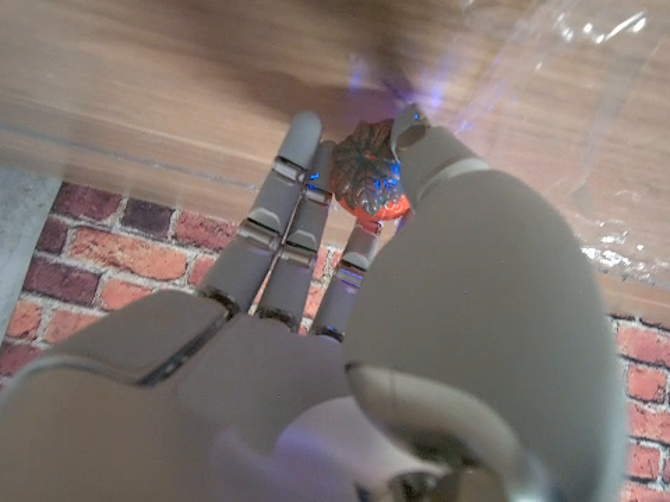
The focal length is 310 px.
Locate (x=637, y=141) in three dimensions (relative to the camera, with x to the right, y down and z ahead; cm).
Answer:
(12.6, -4.2, 12.3)

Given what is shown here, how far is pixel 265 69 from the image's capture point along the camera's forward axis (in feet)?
0.463

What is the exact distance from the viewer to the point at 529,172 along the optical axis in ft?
0.550

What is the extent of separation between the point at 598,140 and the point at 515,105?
0.042 metres

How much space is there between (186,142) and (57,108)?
0.304ft

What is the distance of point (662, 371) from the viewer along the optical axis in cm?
57.3

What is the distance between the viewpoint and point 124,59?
161 mm

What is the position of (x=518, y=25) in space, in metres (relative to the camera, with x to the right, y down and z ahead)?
(0.055, -0.062, 0.092)

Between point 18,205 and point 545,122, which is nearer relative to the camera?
point 545,122

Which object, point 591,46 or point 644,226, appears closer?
point 591,46

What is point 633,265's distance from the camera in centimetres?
27.5

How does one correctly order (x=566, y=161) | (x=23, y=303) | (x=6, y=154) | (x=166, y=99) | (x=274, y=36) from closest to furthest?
(x=274, y=36) → (x=566, y=161) → (x=166, y=99) → (x=6, y=154) → (x=23, y=303)

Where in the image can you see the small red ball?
(369, 175)

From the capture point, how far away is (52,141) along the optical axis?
13.37 inches

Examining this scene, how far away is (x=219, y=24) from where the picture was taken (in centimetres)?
12.3

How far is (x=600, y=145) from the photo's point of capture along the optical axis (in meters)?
0.131

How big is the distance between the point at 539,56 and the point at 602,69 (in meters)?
0.020
